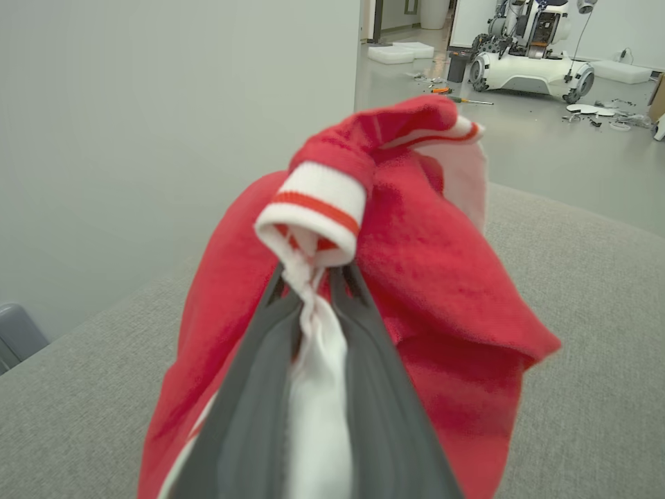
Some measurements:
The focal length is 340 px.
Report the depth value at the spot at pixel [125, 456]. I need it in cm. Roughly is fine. 19 centimetres
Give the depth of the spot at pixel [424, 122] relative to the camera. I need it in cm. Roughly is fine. 10 centimetres
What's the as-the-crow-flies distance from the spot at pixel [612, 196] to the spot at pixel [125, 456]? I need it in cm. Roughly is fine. 177 centimetres
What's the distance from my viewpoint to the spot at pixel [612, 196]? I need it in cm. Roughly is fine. 141 centimetres
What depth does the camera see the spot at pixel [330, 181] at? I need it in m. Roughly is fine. 0.08 metres
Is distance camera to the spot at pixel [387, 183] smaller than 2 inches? No
